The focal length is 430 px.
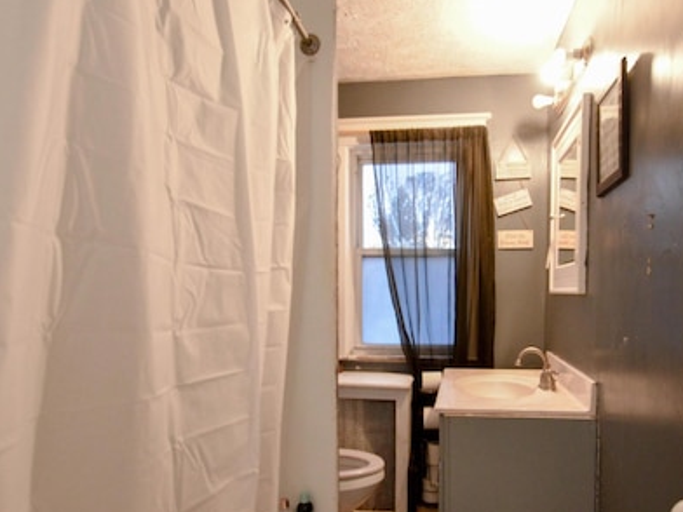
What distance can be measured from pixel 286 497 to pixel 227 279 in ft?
2.56

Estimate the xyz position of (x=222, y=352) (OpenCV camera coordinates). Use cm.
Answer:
(-22, 19, 86)

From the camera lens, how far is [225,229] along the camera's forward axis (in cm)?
90

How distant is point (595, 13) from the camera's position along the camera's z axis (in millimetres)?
1565

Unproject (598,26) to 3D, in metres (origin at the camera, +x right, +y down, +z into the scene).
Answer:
(0.95, -0.83, 1.51)

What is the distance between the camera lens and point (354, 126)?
8.73 ft

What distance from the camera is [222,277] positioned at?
88 cm

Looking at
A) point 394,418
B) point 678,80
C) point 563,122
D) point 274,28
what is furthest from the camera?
point 394,418

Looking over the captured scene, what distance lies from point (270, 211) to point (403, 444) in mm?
1790

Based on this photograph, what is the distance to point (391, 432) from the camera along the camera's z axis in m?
2.37

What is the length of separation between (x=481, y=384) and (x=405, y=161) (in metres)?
1.36

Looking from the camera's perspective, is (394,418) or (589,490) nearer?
(589,490)

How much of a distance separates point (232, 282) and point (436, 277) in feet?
5.83

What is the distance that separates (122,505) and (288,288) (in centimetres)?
61

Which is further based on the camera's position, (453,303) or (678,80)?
(453,303)

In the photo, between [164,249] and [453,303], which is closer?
[164,249]

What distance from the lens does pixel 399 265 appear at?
2550mm

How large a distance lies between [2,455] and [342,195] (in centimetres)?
233

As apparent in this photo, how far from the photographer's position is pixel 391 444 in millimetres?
2358

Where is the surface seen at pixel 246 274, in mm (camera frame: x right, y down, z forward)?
(-190, 44, 937)

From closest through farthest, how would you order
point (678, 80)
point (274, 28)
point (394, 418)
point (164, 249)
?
point (164, 249), point (678, 80), point (274, 28), point (394, 418)

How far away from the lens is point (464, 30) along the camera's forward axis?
2.13m

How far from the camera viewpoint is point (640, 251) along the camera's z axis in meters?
1.07
